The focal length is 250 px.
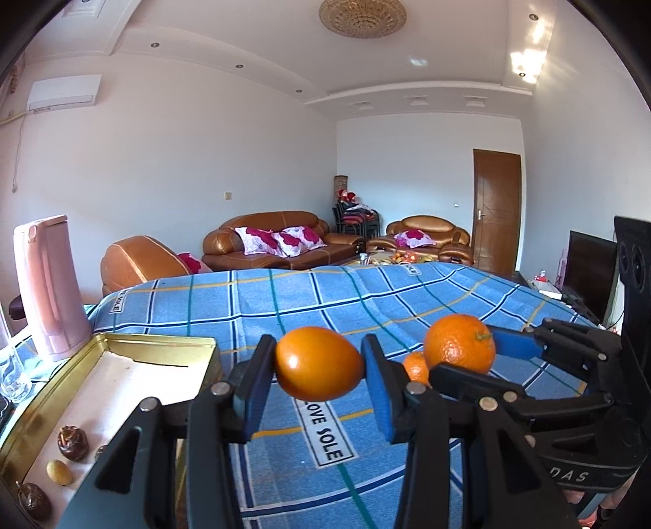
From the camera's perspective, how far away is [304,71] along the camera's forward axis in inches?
99.42

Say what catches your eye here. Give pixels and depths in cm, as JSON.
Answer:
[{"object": "blue checked worktop", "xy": [407, 301], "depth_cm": 45.7}, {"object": "gold tin", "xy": [155, 340], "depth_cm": 25.7}, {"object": "smooth orange", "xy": [318, 363], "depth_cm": 9.5}]

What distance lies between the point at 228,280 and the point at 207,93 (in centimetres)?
296.3

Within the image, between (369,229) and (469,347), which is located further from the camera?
(369,229)

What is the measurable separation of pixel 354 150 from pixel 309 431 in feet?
16.057

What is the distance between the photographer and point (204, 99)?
2.117 m

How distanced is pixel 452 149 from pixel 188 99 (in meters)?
3.976

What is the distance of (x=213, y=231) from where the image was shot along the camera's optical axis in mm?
2632

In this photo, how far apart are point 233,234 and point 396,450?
261.9cm

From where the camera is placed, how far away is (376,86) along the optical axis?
2.869 metres

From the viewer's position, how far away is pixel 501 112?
2.534 m

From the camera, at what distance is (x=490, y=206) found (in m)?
3.292

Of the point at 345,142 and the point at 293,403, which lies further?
the point at 345,142

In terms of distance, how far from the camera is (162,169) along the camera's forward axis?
1999 mm

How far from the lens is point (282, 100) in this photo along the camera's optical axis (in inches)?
121.28

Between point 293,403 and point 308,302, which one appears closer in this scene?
point 293,403

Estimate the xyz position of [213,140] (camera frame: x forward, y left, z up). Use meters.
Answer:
(2.402, 1.221, 1.614)

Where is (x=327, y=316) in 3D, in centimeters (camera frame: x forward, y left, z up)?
(42.2, -1.6, -6.6)
